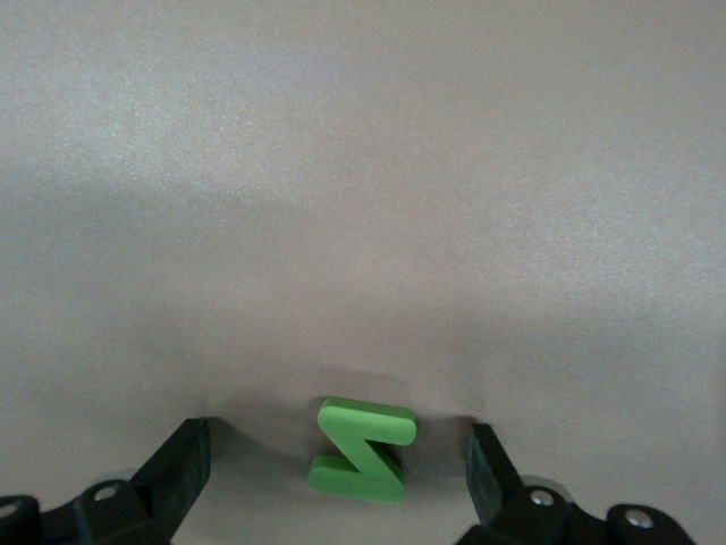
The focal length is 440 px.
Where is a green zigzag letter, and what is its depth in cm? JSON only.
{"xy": [366, 474], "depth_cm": 14.1}
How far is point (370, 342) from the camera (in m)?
0.144
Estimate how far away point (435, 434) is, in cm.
14.7
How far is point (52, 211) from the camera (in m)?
0.140
